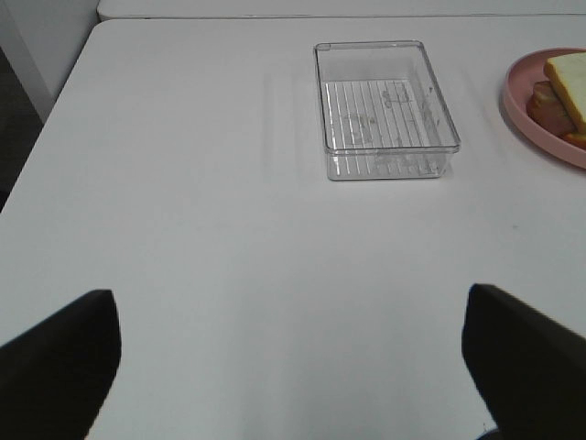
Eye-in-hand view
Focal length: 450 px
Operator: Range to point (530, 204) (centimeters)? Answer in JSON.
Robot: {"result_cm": 45.5}
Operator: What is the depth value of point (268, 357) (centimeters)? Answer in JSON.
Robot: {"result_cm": 35.2}
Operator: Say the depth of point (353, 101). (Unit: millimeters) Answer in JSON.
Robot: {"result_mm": 561}
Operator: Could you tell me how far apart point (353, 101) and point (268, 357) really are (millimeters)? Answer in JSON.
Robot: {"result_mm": 335}
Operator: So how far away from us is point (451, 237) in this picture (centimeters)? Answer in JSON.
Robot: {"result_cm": 42.9}
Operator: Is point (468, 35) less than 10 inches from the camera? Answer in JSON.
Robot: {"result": false}
